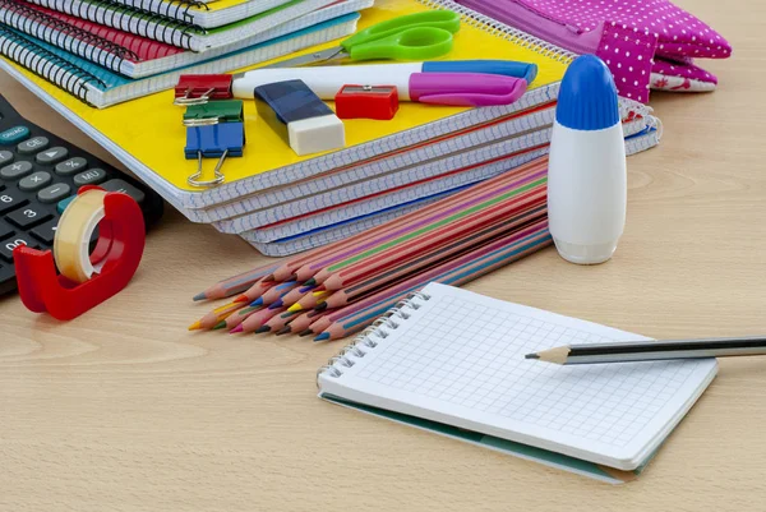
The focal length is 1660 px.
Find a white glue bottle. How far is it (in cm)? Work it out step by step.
Location: (586, 165)
Edge pixels: (586, 262), (589, 55)
Size in pixels = √((589 - 586)² + (262 - 55)²) = 207 px
Actual size ≈ 8.3 cm
Depth = focal length · actual size / size in pixels = 1660 · 8.3 / 207 = 66.6 cm
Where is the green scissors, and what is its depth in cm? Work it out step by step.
Location: (390, 41)
Edge pixels: (264, 67), (458, 26)
Size in pixels = √((458 - 264)² + (67 - 26)²) = 198 px
Actual size ≈ 9.7 cm
Depth = focal length · actual size / size in pixels = 1660 · 9.7 / 198 = 81.3 cm
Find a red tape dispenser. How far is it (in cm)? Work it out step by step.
Location: (77, 259)
Edge pixels: (30, 309), (137, 203)
Size in pixels = √((137 - 30)² + (309 - 203)²) = 151 px
Actual size ≈ 6.2 cm
Depth = focal length · actual size / size in pixels = 1660 · 6.2 / 151 = 68.2 cm
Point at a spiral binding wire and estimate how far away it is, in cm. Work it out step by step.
Location: (372, 331)
Edge pixels: (317, 381), (424, 293)
Size in pixels = √((424 - 317)² + (381 - 293)²) = 139 px
Actual size ≈ 5.4 cm
Depth = focal length · actual size / size in pixels = 1660 · 5.4 / 139 = 64.5 cm
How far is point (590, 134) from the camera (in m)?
0.661
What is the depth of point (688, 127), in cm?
81.1
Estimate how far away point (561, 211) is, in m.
0.679
